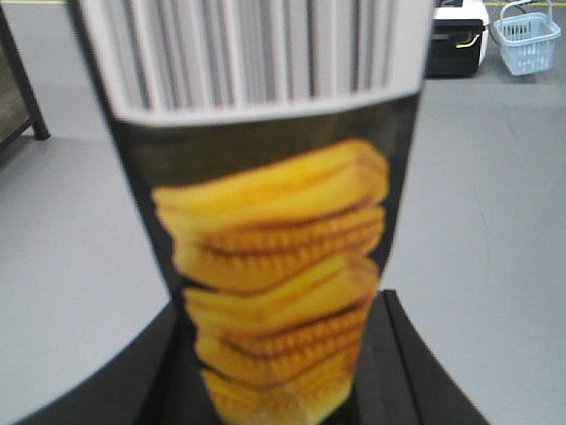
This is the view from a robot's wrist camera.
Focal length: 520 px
(1) Find the distance between point (6, 384) and point (375, 67). Measure in centimeters. Use a full sentence.
Solution: Measured point to point, point (6, 384) and point (375, 67) are 145.9 centimetres apart.
(2) Find the distance between point (493, 148) and point (546, 281). Measure in centimeters. Use a full sentence.
Solution: Measured point to point, point (493, 148) and point (546, 281) are 70.1 centimetres apart.
(3) Find the distance between point (153, 209) and point (307, 153). Measure in centimeters. Use a full sentence.
Solution: Measured point to point, point (153, 209) and point (307, 153) are 2.2 centimetres apart.
(4) What depth would a depth sensor at the camera report for point (493, 148) (centimeters)? Tell me briefly.
Solution: The distance between the lens and point (493, 148) is 200.2 centimetres.
(5) At what distance from the camera does point (6, 384) appear (centimeters)? Tell me briefly.
Solution: The depth at point (6, 384) is 128.4 centimetres.
(6) i need the depth for point (153, 209)
Measure in centimeters. Tell me briefly.
Solution: From the lens, point (153, 209) is about 7.0 centimetres away.
(7) Give the depth of point (546, 281) relative to the camera. Measure in centimeters. Tell me briefly.
Solution: From the lens, point (546, 281) is about 145.9 centimetres away.
(8) Tell me how far into the scene point (375, 67) sits, measured from the camera. Measure in centimeters. Tell me briefly.
Solution: The depth of point (375, 67) is 6.0 centimetres.
